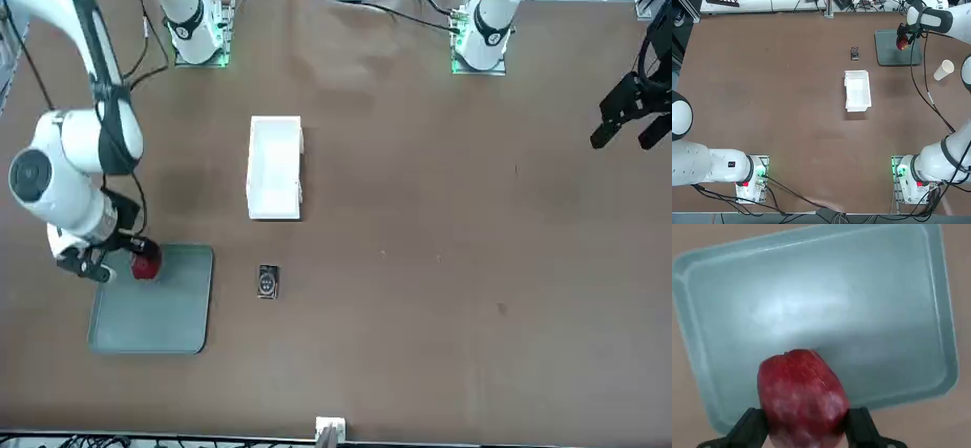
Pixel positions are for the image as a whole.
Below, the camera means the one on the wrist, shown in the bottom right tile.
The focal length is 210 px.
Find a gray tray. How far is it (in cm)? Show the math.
Position in the image: (825, 297)
Endpoints: (687, 347), (950, 296)
Span in pixels = sqrt((950 - 687)**2 + (347 - 296)**2) = 268 px
Actual span ~ 36.3 cm
Distance = focal length * actual span / span in pixels = 210 * 36.3 / 268 = 28.4 cm
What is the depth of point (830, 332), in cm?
28.3
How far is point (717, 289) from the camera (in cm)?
27.3
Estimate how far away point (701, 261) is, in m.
0.268
